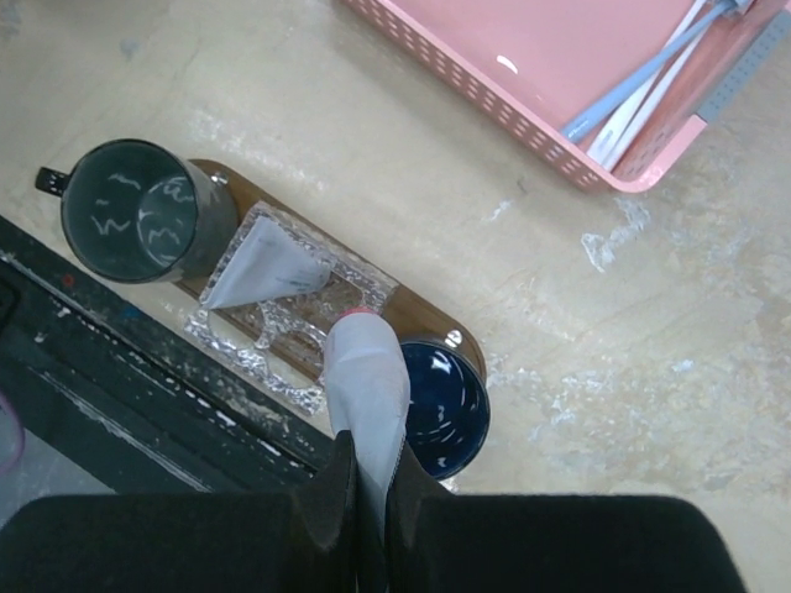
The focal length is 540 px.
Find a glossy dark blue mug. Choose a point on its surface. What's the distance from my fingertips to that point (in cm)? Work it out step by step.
Where the fingertips would meet: at (373, 435), depth ≈ 14.6 cm
Glossy dark blue mug: at (446, 423), depth ≈ 35.1 cm
Ahead = object depth − fingertip depth = 35.1 − 14.6 = 20.5 cm
Right of the fingertips ≈ 4.5 cm
Down from the fingertips ≈ 4.2 cm
Straight-line distance = √(ahead² + right² + down²) = √(20.5² + 4.5² + 4.2²) = 21.4 cm
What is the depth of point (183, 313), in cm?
45.1
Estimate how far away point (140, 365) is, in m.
0.454
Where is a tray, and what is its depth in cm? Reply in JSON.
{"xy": [534, 56], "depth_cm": 41.2}
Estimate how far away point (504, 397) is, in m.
0.431
